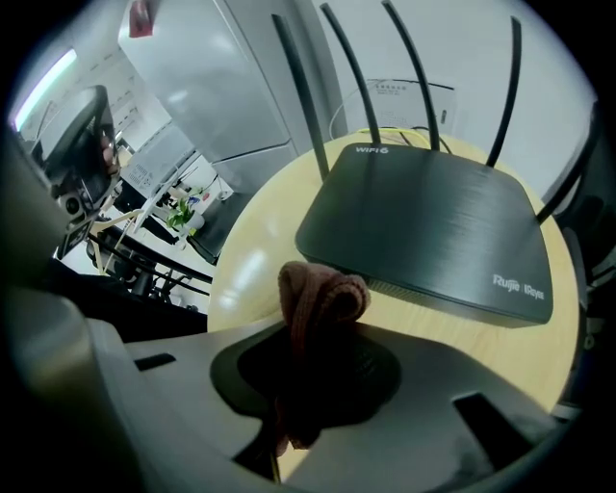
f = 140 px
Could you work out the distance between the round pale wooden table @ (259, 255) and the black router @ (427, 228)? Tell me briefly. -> It comes to 18.3 cm.
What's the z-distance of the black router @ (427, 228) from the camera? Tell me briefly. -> Around 9.0 cm.
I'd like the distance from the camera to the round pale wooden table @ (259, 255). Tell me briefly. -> It's roughly 18.4 cm from the lens.
